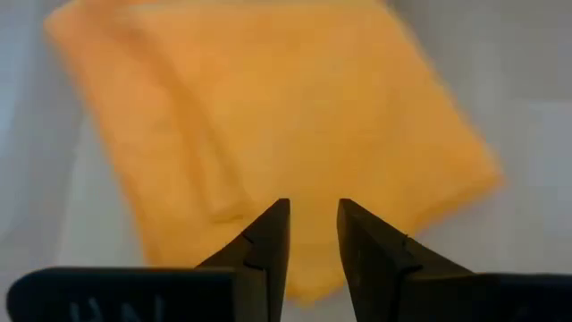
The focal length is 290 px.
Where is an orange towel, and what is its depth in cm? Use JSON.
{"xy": [264, 102], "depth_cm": 15.6}
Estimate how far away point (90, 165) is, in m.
0.16
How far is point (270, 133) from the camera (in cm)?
15.2
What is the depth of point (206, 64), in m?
0.16
